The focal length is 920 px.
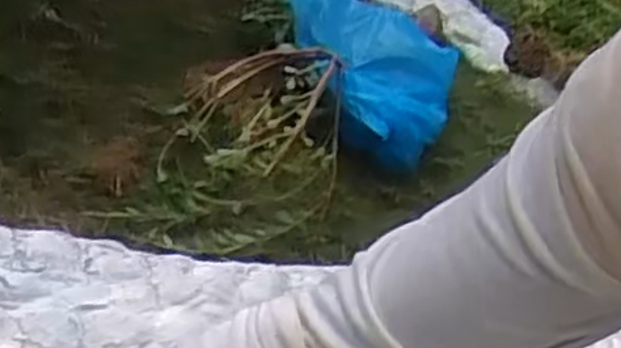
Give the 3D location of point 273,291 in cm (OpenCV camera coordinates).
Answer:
(-2.7, 8.6, 67.3)

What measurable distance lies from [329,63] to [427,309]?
0.639m

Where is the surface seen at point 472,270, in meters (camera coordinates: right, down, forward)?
(0.059, 0.035, 0.337)

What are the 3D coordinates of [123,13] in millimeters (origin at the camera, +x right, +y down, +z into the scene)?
(-203, -174, 1001)

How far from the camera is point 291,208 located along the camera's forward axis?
0.912m

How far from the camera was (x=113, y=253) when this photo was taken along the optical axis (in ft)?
2.012

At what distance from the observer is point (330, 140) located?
97.9 cm

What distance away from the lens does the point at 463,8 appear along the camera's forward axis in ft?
3.993

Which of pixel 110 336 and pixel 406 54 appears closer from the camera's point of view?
pixel 110 336

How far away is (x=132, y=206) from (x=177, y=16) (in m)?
0.240

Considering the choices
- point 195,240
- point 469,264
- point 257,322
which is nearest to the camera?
point 469,264

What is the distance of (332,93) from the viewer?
96.8 cm

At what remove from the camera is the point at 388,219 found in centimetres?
101.3

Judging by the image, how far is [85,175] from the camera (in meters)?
0.930

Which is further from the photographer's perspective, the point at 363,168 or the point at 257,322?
the point at 363,168

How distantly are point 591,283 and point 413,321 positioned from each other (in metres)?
0.070

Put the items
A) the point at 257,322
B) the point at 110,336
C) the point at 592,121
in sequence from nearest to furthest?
the point at 592,121, the point at 257,322, the point at 110,336

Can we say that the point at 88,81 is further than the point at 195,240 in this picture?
Yes

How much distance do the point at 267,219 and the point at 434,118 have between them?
0.217 metres

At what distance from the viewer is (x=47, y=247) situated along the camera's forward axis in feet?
1.929

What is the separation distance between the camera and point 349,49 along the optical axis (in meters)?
1.002

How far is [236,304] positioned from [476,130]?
1.665ft

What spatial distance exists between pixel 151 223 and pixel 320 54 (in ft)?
0.822
